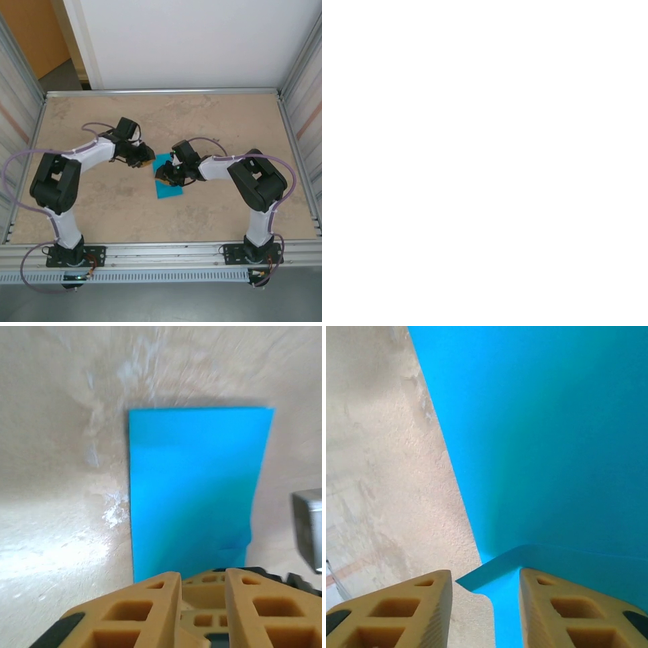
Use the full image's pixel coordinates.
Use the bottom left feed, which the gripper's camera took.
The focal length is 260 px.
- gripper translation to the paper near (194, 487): 0 cm to the left, then 0 cm up, then 7 cm forward
